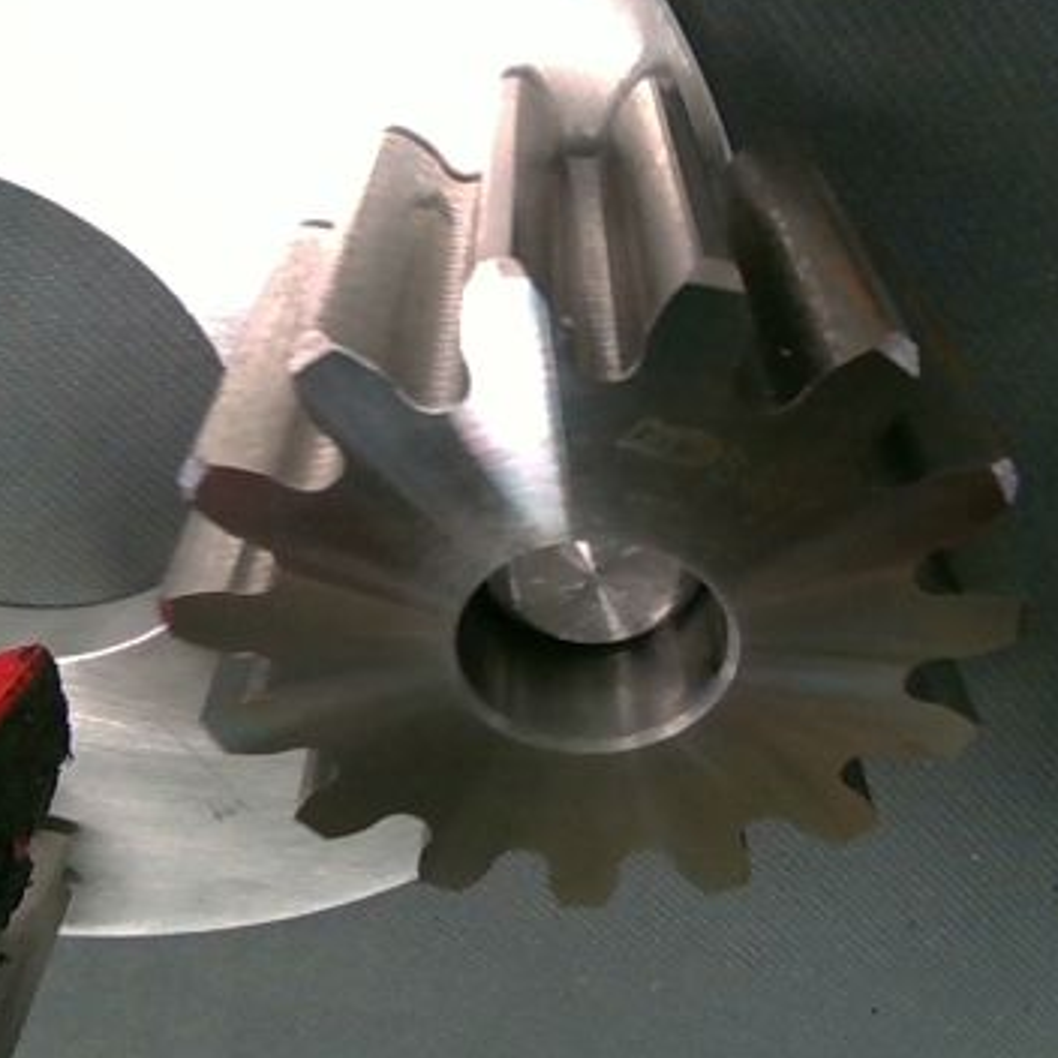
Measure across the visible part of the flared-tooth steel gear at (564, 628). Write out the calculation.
True size ≈ 5.6 cm
Edge pixels: (450, 886), (774, 158)
Size in the image = √((774 − 450)² + (886 − 158)²) = 797 px
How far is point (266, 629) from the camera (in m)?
0.069
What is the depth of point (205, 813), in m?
0.122
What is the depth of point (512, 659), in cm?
7.7
